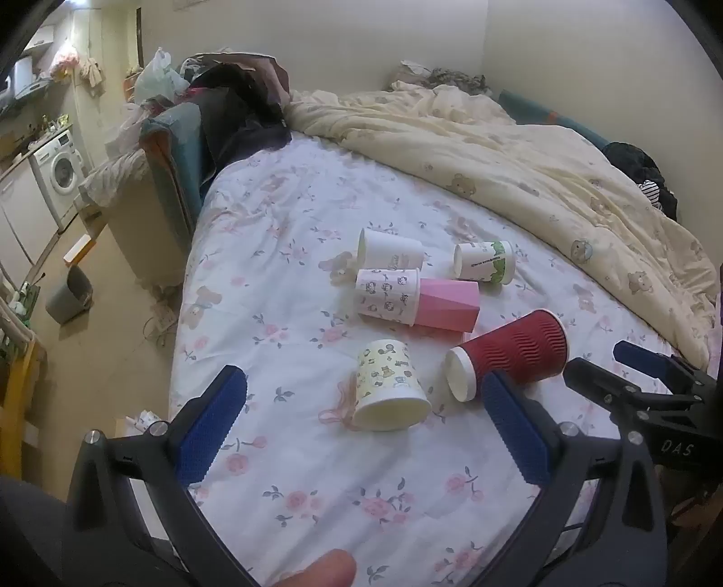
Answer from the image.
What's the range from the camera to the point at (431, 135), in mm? 636mm
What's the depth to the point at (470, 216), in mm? 518mm
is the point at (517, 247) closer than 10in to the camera no
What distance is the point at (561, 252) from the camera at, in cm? 46.1cm
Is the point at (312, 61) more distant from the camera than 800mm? yes
